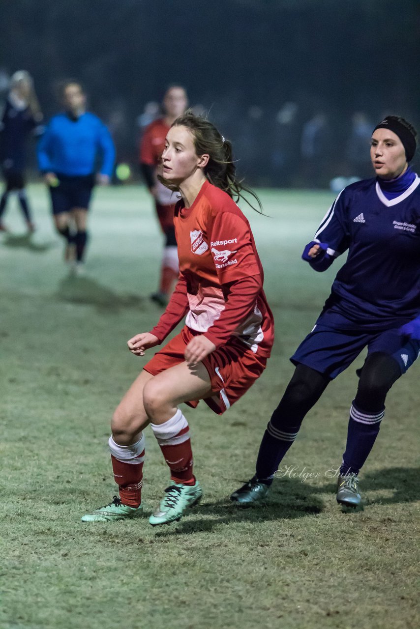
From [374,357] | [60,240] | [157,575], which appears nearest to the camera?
[157,575]

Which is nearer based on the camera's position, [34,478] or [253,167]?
[34,478]

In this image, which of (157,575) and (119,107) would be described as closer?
(157,575)

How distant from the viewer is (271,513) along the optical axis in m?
7.47

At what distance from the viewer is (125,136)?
51375mm

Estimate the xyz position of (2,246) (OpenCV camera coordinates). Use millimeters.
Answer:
(-3077, -1004, 25609)

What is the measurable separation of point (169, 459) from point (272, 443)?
88cm

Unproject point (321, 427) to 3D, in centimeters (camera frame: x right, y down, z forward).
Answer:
(67, 68, 1035)

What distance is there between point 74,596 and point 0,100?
148 ft

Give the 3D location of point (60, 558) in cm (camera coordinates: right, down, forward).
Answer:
(-54, 89, 624)

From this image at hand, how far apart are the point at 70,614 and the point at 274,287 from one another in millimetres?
15147

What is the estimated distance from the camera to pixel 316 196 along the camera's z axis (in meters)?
47.2

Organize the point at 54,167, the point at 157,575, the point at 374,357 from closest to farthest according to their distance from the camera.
the point at 157,575, the point at 374,357, the point at 54,167

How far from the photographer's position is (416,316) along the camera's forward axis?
302 inches

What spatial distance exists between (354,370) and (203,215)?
664 cm

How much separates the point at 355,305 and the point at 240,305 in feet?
4.21

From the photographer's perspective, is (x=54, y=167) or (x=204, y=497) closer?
(x=204, y=497)

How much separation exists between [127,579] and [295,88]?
4803 cm

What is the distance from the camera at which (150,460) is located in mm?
8922

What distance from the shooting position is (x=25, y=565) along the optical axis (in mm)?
6098

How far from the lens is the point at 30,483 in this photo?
25.9 ft

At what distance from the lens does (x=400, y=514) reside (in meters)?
7.54

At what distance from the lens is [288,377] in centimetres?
1276
